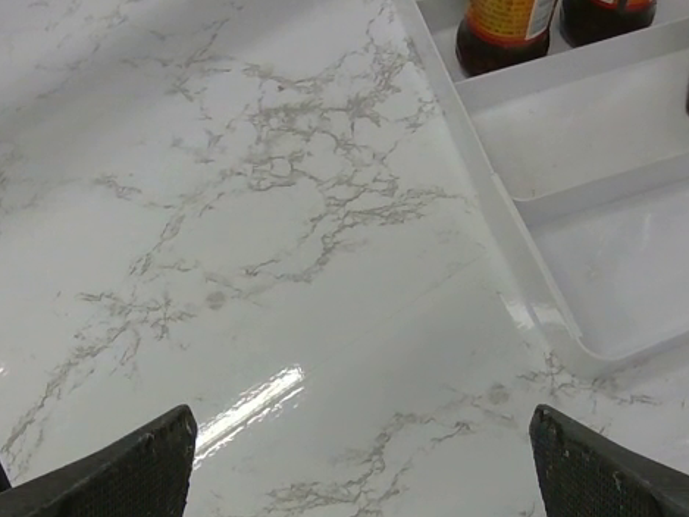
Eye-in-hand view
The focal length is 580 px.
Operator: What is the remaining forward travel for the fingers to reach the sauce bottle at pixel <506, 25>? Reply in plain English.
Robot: 0.309 m ahead.
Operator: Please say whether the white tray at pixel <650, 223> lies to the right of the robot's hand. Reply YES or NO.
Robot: YES
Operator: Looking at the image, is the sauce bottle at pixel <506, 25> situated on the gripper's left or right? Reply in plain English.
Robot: For the sauce bottle at pixel <506, 25>, it's right.
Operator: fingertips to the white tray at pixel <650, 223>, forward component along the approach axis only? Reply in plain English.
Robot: Around 0.225 m forward.
